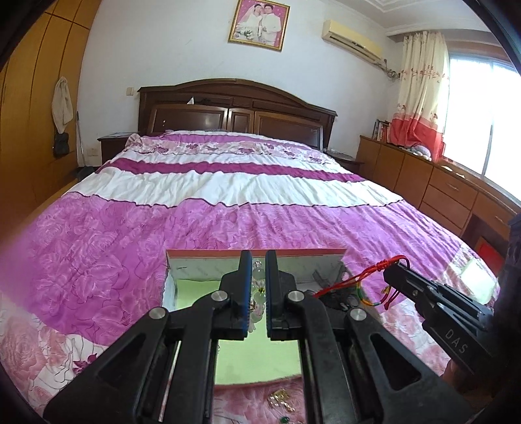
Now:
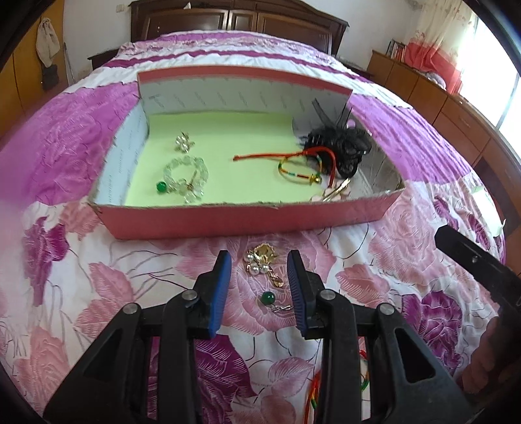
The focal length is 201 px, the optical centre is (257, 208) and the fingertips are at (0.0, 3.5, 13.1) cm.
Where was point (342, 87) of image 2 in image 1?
[338, 249]
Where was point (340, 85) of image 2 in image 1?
[336, 248]
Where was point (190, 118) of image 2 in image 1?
[212, 284]
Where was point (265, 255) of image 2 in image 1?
[281, 395]
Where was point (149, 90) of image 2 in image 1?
[177, 263]
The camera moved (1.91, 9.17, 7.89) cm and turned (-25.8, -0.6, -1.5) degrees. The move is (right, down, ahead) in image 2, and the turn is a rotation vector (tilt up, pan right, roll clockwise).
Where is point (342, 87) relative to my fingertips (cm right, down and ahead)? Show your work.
In image 1: (338, 249)
Lens distortion: too large to triangulate
Estimated depth ≈ 20.8 cm
Right of the camera ≈ 11.1 cm
Down from the camera ≈ -15.6 cm
From the fingertips = (right, down, depth) - fingertips = (11.1, -15.6, 20.8) - (0.0, 3.5, 13.1) = (11.1, -19.1, 7.7) cm
Would the fingertips close on that exact spot? no
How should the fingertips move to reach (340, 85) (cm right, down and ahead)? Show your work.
In image 1: (336, 248)
Lens distortion: too large to triangulate
Estimated depth ≈ 20.6 cm
Right of the camera ≈ 10.7 cm
Down from the camera ≈ -15.7 cm
From the fingertips = (right, down, depth) - fingertips = (10.7, -15.7, 20.6) - (0.0, 3.5, 13.1) = (10.7, -19.2, 7.5) cm
Would the fingertips close on that exact spot? no
